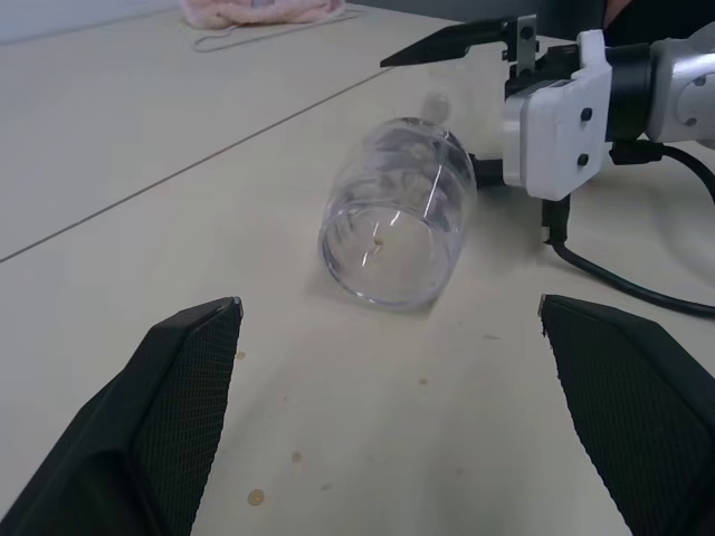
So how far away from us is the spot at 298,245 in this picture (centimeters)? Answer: About 24.3 cm
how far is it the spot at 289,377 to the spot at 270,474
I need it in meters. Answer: About 0.039 m
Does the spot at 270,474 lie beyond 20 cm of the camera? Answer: No
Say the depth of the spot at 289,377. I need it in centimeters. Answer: About 18.1 cm
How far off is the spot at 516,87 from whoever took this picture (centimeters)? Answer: About 20.9 cm
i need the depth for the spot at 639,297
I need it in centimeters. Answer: About 21.6 cm
